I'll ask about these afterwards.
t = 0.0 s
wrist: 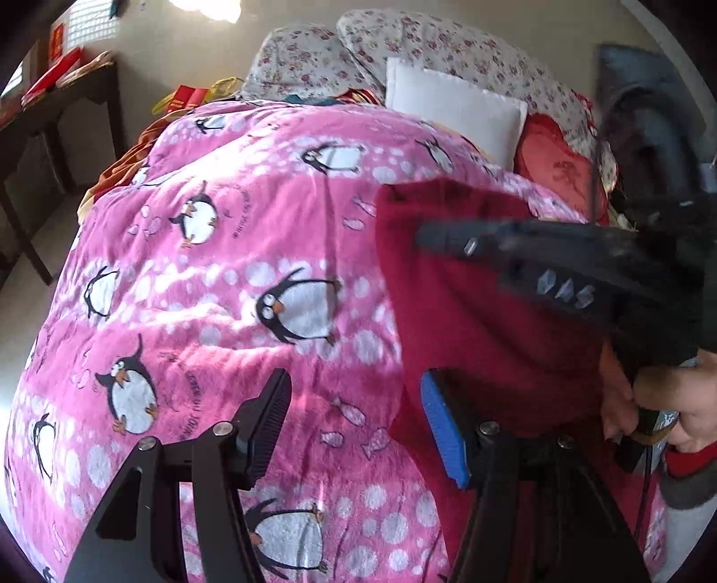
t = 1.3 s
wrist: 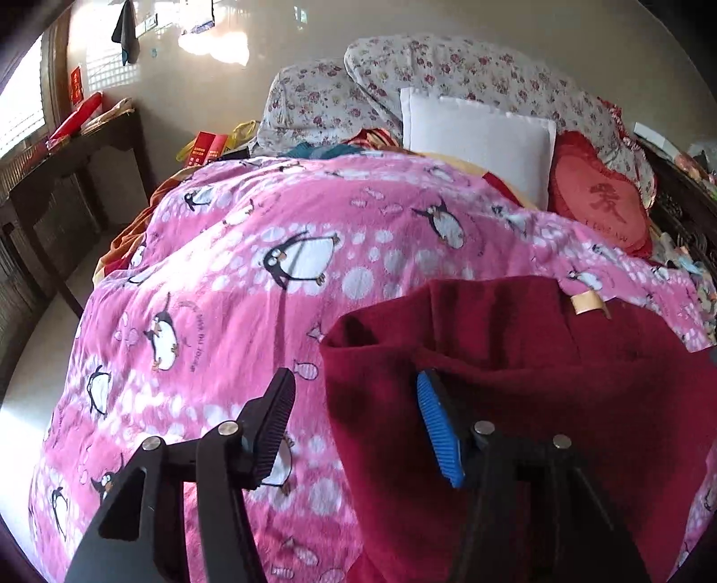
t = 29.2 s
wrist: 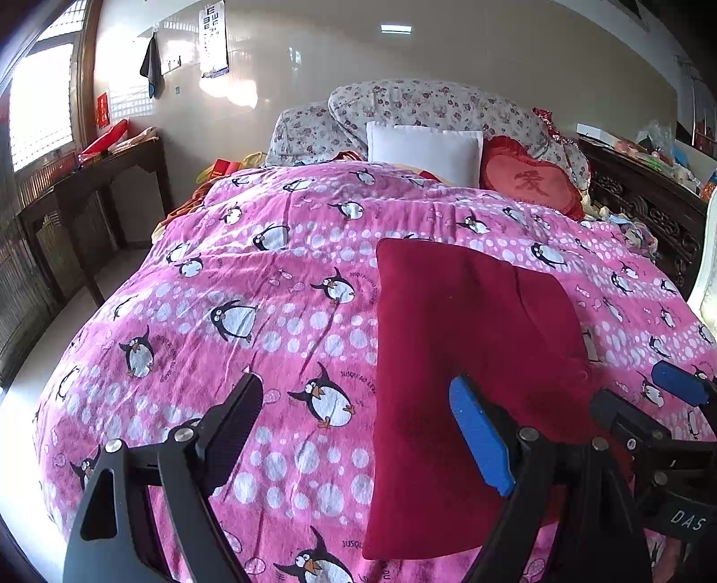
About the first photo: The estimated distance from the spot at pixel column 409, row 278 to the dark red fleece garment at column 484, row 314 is 4.8 cm.
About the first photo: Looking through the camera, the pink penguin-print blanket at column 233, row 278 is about 16.2 cm away.
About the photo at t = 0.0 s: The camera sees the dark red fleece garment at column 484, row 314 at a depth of 14.2 cm.
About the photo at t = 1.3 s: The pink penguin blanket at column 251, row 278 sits 17.9 cm from the camera.
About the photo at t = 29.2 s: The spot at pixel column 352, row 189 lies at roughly 43.2 cm from the camera.
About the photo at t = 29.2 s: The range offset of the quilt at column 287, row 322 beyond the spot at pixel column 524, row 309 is 7.3 cm.
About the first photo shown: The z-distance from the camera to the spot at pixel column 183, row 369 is 12.6 cm.
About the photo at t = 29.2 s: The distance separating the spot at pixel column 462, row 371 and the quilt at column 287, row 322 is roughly 17.9 cm.
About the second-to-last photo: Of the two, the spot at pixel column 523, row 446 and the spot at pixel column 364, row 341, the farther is the spot at pixel column 364, row 341.
